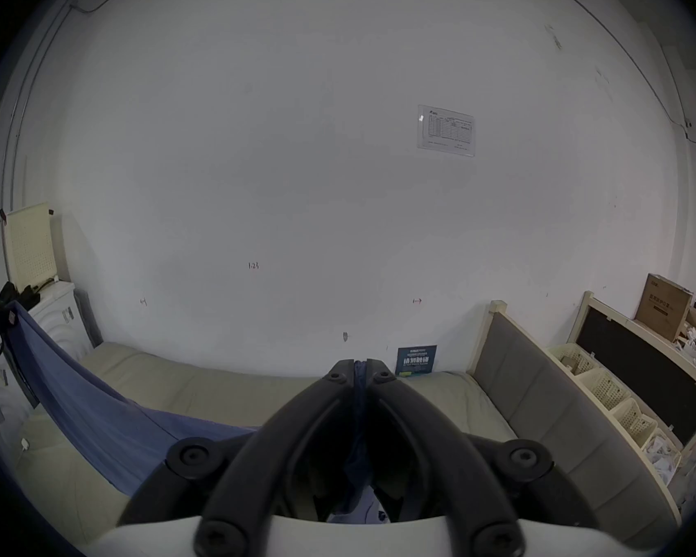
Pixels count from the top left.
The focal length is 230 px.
[INFO] grey padded headboard position in the image: (533, 392)
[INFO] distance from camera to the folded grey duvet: No folded grey duvet in view.
[INFO] depth to the point at (236, 261): 80 centimetres.
[INFO] viewer distance to the point at (437, 185): 73 centimetres.
